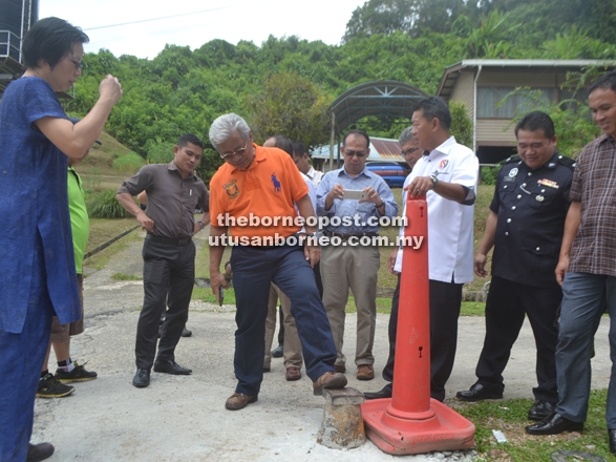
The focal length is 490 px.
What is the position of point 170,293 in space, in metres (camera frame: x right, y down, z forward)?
(-1.23, 0.56, 4.39)

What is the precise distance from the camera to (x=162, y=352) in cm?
426

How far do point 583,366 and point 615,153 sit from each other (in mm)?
1308

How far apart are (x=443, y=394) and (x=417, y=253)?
1214mm

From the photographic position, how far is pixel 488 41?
33.4 metres

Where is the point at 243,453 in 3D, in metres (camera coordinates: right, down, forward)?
(-0.35, 1.23, 2.71)

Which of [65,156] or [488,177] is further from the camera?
[488,177]

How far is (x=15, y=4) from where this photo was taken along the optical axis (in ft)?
52.2

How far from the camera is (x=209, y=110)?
34526 mm

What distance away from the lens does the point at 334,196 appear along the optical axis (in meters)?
4.09

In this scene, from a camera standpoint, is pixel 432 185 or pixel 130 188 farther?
pixel 130 188

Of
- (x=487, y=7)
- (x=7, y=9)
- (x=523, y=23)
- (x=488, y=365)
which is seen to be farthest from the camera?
(x=487, y=7)

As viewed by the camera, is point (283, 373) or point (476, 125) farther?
point (476, 125)

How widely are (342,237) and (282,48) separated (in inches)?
2015

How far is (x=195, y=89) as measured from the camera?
38565 mm

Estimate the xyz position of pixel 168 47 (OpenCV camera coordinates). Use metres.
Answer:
(-14.09, -18.50, 49.65)

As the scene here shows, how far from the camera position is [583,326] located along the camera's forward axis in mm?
2915

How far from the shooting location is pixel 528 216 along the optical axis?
3416 mm

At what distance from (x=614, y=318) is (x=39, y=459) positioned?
10.9ft

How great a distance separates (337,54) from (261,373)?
48.2 m

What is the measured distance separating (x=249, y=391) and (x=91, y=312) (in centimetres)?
401

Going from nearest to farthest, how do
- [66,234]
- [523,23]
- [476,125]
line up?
[66,234] → [476,125] → [523,23]

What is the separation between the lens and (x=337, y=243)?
14.7 feet
